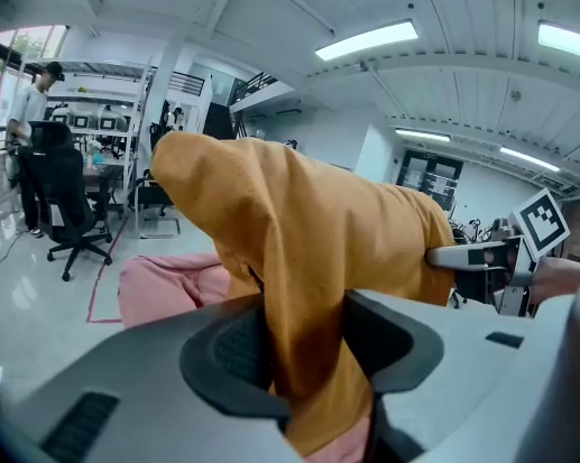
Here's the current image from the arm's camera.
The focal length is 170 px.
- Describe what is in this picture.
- Gripper jaws hold a piece of orange-yellow cloth in a bright workshop, with pink cloth below it, another gripper bearing a black and white marker on the right, and a person standing near an office chair on the left.
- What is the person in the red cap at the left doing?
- The cap is dark, not red, and the person is standing.
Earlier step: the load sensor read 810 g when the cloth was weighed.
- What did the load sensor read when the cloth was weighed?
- The load sensor read 810 g.
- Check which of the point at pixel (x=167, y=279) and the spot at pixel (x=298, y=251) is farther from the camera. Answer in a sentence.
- The point at pixel (x=167, y=279) is further.
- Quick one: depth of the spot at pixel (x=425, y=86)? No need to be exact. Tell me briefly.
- Roughly 1.5 meters from the viewpoint.
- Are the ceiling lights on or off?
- They are on.
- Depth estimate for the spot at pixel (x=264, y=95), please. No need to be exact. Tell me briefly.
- Roughly 3.7 meters.
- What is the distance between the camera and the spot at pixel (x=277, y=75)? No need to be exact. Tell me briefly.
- Looks like 2.3 meters.
